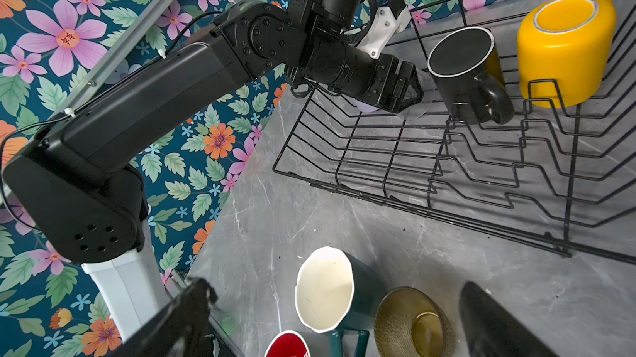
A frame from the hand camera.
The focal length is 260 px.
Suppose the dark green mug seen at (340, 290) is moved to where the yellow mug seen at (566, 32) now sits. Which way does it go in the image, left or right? right
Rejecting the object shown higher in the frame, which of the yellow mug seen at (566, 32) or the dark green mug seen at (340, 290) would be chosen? the dark green mug
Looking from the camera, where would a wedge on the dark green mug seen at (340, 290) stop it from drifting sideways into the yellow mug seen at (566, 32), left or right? right
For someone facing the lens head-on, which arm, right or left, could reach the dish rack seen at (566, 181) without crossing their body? left
